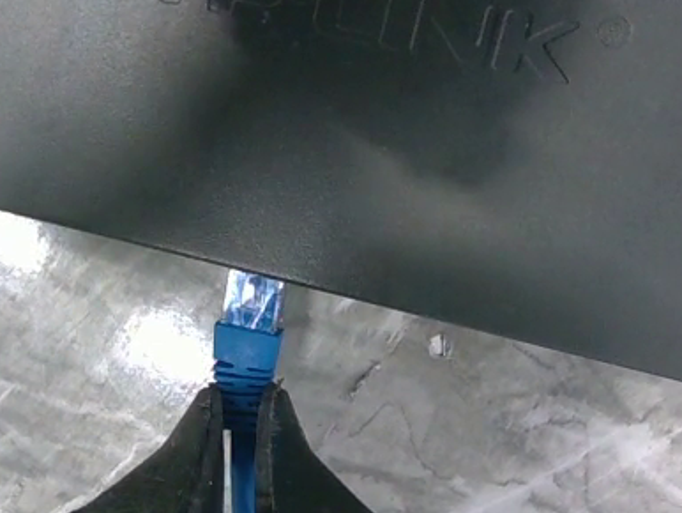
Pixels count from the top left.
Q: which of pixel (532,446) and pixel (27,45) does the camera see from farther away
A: pixel (532,446)
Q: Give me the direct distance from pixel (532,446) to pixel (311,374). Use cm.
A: 5.0
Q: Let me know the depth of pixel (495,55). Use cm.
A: 12.9
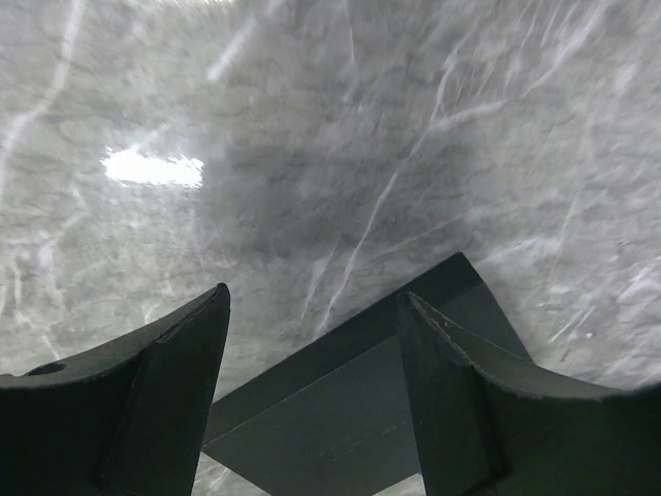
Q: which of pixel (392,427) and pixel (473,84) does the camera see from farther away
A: pixel (392,427)
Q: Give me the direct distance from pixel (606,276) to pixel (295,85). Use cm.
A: 17.9
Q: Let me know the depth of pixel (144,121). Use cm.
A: 14.5
